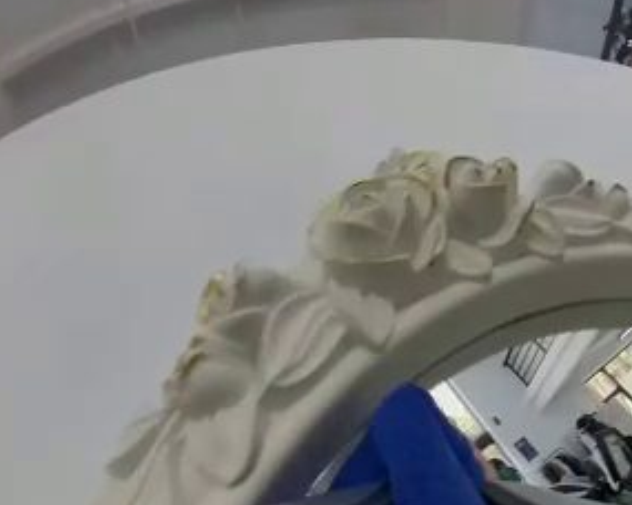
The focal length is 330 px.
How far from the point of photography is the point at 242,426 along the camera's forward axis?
0.092m

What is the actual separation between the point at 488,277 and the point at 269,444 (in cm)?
9.9

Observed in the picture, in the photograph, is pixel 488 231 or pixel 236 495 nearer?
pixel 236 495

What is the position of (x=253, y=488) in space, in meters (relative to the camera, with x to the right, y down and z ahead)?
(-0.022, 0.063, 0.083)

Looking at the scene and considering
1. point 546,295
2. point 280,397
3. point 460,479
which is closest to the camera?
point 460,479

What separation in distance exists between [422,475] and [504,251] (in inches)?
3.69

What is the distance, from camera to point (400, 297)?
117 mm

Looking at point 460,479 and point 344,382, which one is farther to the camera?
point 344,382

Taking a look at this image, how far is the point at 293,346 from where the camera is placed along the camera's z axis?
0.348ft

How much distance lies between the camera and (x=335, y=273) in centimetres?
12.1

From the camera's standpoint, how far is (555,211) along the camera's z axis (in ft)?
0.423

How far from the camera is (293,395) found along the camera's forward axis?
0.098 metres

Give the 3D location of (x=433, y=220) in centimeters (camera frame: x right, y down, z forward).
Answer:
(4.5, -1.4, 12.8)

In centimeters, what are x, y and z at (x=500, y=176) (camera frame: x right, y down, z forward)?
(7.8, -3.7, 13.3)

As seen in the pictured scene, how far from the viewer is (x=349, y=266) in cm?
12.1

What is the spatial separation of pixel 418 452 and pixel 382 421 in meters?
0.016

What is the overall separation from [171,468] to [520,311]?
14.4 centimetres

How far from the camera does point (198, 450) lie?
0.292 feet

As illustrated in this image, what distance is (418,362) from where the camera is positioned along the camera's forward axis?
0.384ft

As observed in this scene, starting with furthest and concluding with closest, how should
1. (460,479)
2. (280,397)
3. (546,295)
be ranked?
(546,295) → (280,397) → (460,479)

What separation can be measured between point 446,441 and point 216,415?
7.0cm

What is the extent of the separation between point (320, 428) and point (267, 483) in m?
0.023

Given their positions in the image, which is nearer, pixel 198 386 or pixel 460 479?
pixel 460 479
